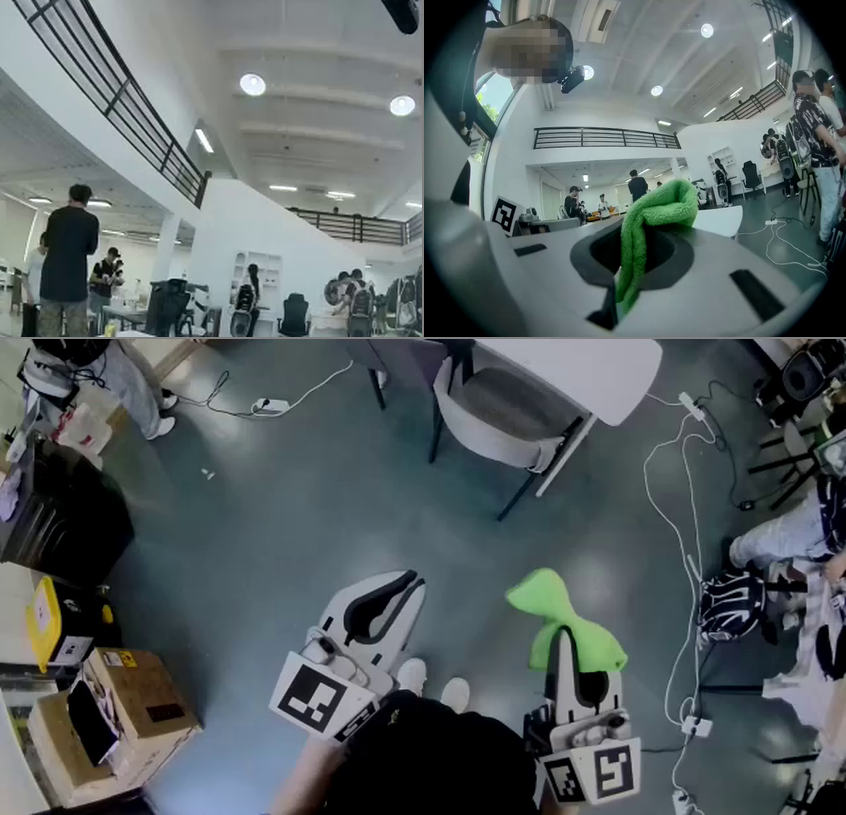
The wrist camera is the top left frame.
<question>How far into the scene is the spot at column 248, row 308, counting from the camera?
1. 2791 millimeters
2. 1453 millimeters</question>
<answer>1. 2791 millimeters</answer>
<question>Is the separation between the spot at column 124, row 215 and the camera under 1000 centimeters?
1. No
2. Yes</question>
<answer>2. Yes</answer>
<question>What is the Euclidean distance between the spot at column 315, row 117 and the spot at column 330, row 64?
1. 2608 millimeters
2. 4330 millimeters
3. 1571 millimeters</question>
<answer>3. 1571 millimeters</answer>
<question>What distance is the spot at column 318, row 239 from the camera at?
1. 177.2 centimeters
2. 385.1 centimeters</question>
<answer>2. 385.1 centimeters</answer>
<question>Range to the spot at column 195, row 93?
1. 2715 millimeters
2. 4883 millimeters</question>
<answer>2. 4883 millimeters</answer>
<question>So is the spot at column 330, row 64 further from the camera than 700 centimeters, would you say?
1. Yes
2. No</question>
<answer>2. No</answer>
